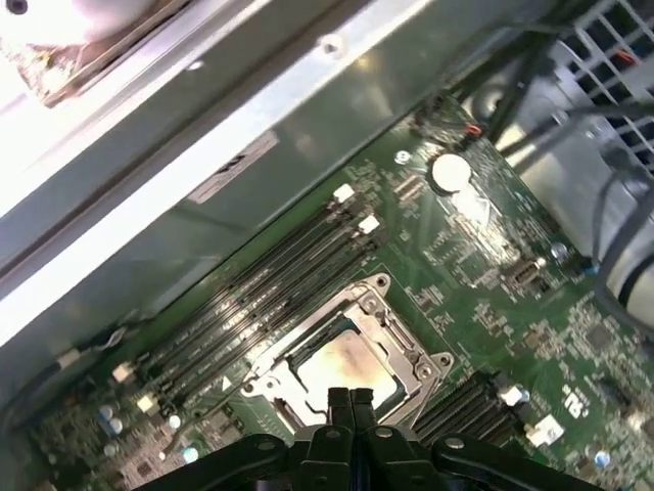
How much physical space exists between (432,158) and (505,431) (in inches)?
6.01

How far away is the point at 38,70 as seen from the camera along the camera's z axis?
24.0 centimetres

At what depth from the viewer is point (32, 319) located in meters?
0.08

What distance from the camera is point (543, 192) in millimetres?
237

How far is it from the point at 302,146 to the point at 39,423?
217 millimetres

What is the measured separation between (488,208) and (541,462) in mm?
143

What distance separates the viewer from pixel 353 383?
215 mm

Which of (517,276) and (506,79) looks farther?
(506,79)

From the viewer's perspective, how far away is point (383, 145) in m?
0.22

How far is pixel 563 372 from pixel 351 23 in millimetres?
223

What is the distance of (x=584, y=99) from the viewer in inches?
9.14

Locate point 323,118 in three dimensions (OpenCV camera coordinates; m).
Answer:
(0.000, -0.043, 0.132)

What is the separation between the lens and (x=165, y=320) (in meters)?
0.22

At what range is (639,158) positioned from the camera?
0.23 m

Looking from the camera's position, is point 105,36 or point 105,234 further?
point 105,36

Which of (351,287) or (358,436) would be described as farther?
(351,287)

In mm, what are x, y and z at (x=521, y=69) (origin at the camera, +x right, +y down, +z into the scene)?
(114, -104, 232)

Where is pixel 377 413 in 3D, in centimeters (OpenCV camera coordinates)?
(2.8, 8.8, 21.6)

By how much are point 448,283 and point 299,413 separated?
0.351ft

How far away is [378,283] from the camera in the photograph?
0.737ft

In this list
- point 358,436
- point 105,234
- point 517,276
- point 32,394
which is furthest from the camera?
point 517,276

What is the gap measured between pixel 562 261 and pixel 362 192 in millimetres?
117

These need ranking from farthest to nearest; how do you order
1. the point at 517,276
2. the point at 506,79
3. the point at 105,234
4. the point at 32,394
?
the point at 506,79, the point at 517,276, the point at 32,394, the point at 105,234
